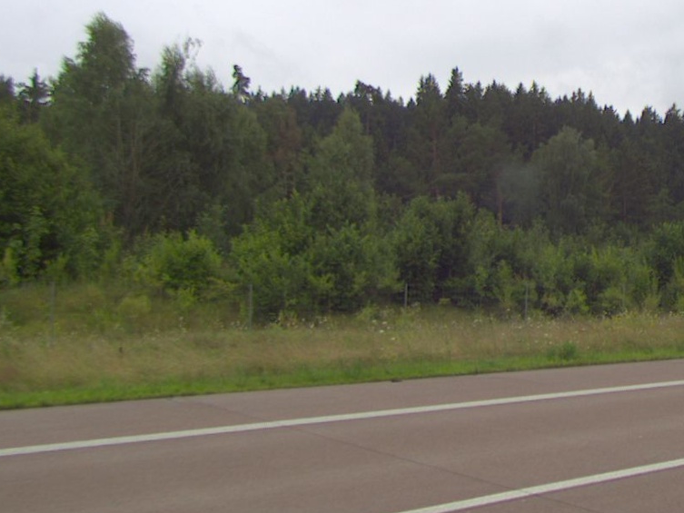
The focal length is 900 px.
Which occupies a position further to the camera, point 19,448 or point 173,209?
point 173,209

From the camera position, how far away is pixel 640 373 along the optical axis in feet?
45.8

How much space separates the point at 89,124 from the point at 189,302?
20846 millimetres

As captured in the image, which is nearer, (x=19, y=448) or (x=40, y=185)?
(x=19, y=448)

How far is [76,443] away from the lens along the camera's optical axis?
8.55 metres

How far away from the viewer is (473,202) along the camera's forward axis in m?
38.4

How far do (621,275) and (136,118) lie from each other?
81.3 ft

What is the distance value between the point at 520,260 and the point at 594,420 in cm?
3104

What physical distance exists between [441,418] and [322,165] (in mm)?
43638

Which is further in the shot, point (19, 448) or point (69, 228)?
point (69, 228)

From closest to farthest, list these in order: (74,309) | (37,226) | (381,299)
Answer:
(74,309) < (37,226) < (381,299)

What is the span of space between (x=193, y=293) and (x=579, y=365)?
62.5ft

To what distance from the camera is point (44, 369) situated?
15.6 m

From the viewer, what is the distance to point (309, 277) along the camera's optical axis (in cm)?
3271

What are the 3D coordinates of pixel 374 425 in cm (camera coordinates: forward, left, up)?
(924, -36, -166)

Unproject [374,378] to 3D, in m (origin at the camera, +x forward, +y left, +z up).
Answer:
(13.70, -0.52, -1.77)

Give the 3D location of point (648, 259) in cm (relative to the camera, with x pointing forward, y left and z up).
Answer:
(4250, -1499, -9)

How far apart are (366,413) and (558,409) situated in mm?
2184

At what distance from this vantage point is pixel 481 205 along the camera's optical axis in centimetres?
4197

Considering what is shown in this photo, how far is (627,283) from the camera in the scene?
130ft

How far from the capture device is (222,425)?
372 inches

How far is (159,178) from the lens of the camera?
4934 centimetres

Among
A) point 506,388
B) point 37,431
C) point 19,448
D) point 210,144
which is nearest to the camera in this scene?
point 19,448
